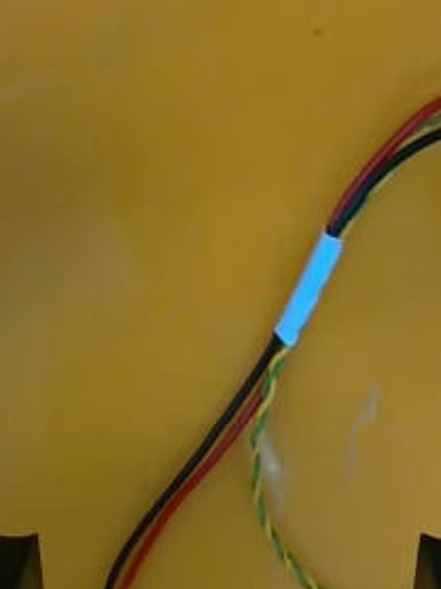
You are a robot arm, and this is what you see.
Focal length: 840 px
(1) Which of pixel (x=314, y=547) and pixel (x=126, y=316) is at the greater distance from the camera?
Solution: pixel (x=314, y=547)
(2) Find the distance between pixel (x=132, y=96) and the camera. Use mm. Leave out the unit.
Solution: 139
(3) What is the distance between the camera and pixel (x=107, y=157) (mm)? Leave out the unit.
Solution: 146
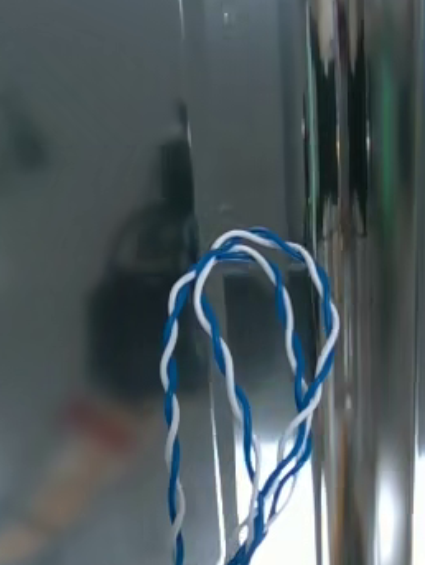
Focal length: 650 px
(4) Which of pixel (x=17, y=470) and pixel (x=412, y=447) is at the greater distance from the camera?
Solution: pixel (x=17, y=470)
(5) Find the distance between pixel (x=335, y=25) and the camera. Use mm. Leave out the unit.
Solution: 158
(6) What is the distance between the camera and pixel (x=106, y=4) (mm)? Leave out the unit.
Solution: 158
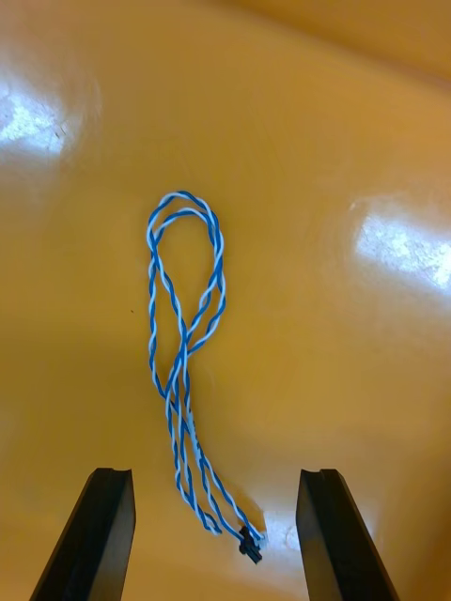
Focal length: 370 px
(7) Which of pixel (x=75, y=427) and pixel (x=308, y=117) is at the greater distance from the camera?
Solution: pixel (x=75, y=427)
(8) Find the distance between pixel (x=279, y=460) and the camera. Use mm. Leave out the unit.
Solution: 155
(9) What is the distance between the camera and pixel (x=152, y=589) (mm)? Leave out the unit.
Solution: 169
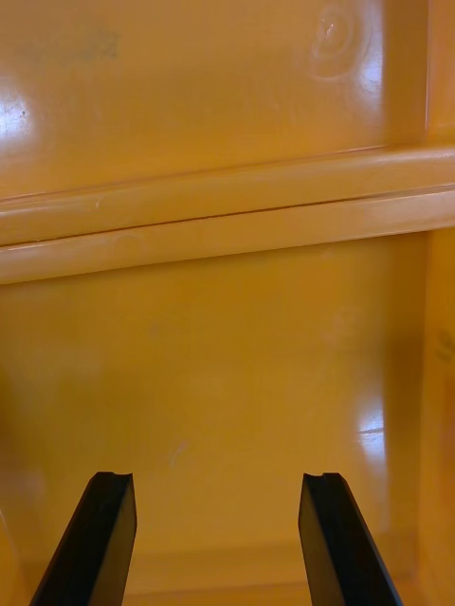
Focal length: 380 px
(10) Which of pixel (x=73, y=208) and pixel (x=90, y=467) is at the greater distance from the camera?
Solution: pixel (x=90, y=467)
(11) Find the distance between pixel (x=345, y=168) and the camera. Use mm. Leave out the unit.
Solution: 139
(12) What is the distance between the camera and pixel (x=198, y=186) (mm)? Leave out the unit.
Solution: 142
